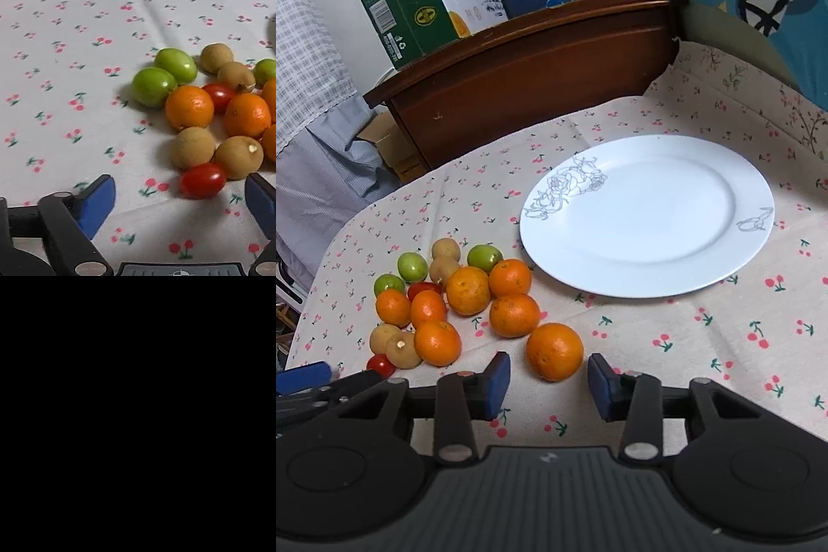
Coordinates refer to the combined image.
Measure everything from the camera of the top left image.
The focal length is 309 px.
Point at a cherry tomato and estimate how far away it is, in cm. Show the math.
Position in the image: (202, 180)
Edges: (179, 184), (226, 178)
Size in pixels = sqrt((226 - 179)**2 + (184 - 178)**2) = 47 px
Real size ~ 2.8 cm
Distance from the camera = focal length * real size / size in pixels = 309 * 2.8 / 47 = 18.4 cm
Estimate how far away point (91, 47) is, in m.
0.272
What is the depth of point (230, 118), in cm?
20.5
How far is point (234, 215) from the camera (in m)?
0.172
